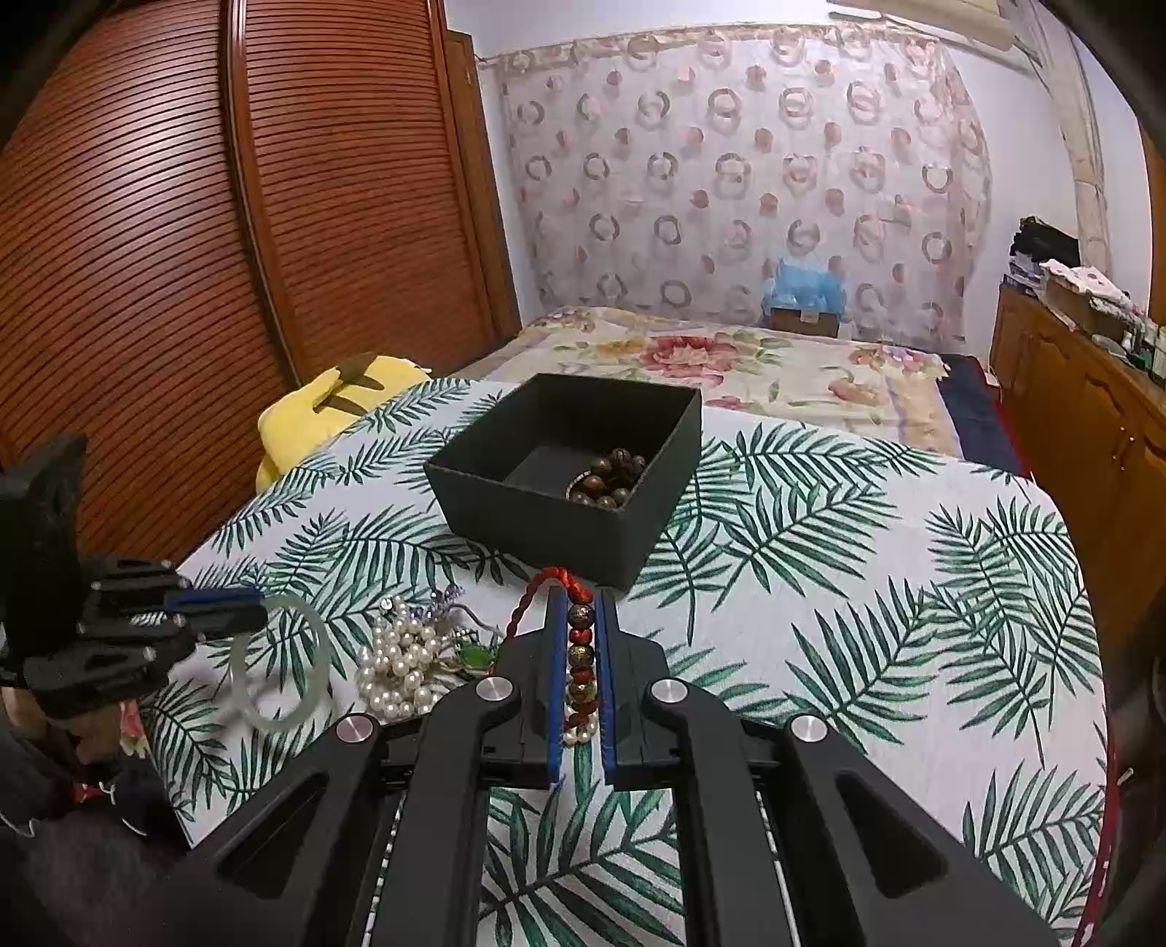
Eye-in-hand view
Prompt: I'd like to know the width of the black box.
Response: Approximately 5.7 in.

Prompt: What is the depth value of the yellow plush toy?
Response: Approximately 25.4 in.

Prompt: Camera-wise, the leaf-print cloth near <901, 593> or the black box, which is closer?
Response: The leaf-print cloth.

